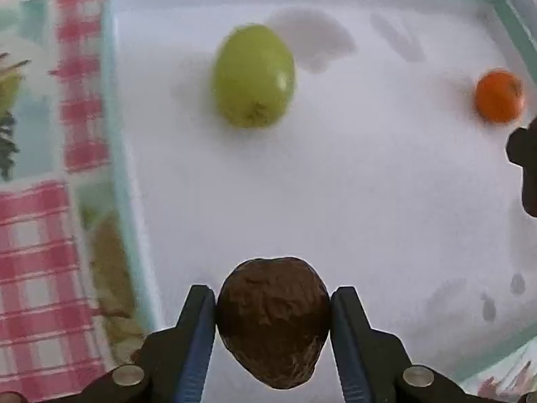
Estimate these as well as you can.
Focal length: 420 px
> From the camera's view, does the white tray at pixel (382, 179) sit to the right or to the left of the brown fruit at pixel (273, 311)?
right
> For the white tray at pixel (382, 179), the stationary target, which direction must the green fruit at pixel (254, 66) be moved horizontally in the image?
right
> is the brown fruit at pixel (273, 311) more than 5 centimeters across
no
